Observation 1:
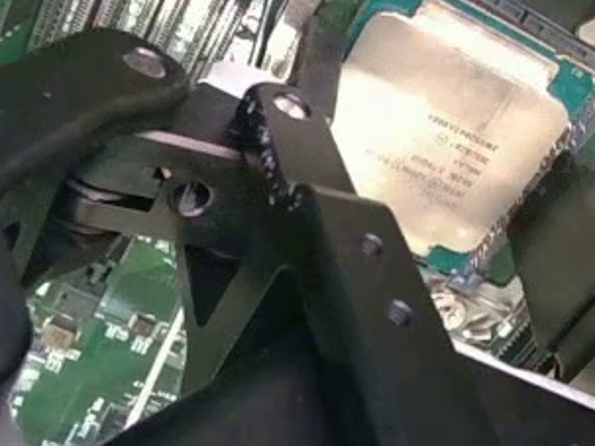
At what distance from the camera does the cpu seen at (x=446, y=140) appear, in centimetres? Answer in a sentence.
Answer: The cpu seen at (x=446, y=140) has a depth from the camera of 14.1cm.
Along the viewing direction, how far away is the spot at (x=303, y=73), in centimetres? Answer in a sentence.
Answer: Along the camera's viewing axis, the spot at (x=303, y=73) is 13.1cm out.
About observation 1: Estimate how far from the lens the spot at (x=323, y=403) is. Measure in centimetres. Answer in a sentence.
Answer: The spot at (x=323, y=403) sits 7.4cm from the camera.
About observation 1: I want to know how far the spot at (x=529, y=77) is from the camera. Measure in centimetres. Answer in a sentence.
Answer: The z-distance from the camera to the spot at (x=529, y=77) is 13.7cm.
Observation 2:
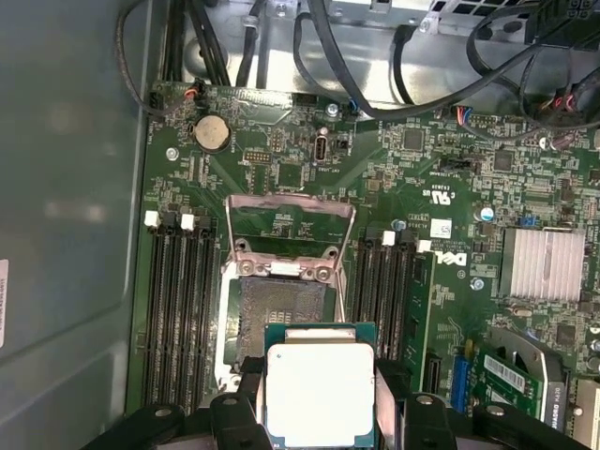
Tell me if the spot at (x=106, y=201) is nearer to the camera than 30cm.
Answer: yep
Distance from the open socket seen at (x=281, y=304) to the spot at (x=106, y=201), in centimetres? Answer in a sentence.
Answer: distance from the spot at (x=106, y=201) to the open socket seen at (x=281, y=304) is roughly 11.3cm
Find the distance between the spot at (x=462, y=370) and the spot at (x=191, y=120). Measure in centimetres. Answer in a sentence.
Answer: The vector from the spot at (x=462, y=370) to the spot at (x=191, y=120) has a length of 22.6cm.
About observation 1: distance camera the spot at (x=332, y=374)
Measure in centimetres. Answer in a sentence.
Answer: Along the camera's viewing axis, the spot at (x=332, y=374) is 7.4cm out.
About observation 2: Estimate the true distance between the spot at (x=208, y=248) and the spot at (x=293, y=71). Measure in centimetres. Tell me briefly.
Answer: Straight-line distance, the spot at (x=208, y=248) to the spot at (x=293, y=71): 12.7cm.
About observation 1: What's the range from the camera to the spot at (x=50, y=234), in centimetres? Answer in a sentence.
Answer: The spot at (x=50, y=234) has a depth from the camera of 9.9cm.
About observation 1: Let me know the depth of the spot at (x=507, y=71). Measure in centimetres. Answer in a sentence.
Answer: From where the picture was taken, the spot at (x=507, y=71) is about 13.6cm away.
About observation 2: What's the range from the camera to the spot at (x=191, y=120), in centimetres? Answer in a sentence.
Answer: The range from the camera to the spot at (x=191, y=120) is 22.7cm.
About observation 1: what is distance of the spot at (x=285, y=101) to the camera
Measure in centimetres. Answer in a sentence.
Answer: The spot at (x=285, y=101) lies at roughly 11.4cm from the camera.
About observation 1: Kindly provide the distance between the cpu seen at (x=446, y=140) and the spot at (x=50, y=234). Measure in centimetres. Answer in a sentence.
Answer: Between the cpu seen at (x=446, y=140) and the spot at (x=50, y=234), the distance is 7.3cm.
